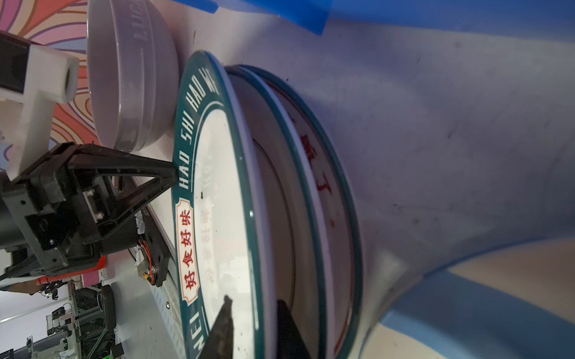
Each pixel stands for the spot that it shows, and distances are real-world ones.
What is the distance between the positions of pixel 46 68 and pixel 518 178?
0.807ft

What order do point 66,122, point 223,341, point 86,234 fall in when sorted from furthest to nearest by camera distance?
point 66,122, point 86,234, point 223,341

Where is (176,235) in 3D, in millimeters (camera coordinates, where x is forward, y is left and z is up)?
(219, 107, -51)

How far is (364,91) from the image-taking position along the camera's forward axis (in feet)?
0.388

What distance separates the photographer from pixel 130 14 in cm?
17.5

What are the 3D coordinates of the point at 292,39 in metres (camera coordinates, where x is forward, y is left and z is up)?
(0.141, -0.002, 0.076)

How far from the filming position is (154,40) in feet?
0.621

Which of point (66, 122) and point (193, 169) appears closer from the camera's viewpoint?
point (193, 169)

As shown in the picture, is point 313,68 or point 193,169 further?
point 193,169

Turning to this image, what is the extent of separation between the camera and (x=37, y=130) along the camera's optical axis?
14.7 centimetres

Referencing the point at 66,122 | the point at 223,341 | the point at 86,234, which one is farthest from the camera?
the point at 66,122

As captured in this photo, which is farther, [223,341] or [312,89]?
[312,89]

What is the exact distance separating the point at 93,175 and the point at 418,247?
0.213m

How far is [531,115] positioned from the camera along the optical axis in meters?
0.087

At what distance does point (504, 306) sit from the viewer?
0.297ft

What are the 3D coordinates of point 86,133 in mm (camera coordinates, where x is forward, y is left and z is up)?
(508, 476, 102)

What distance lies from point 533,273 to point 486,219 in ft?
0.062

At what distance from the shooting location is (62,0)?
38.3 centimetres

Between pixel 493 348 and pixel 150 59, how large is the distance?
25.4cm

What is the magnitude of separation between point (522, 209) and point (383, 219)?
4.4 centimetres

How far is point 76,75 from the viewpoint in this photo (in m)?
0.156

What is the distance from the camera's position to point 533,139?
0.087 meters
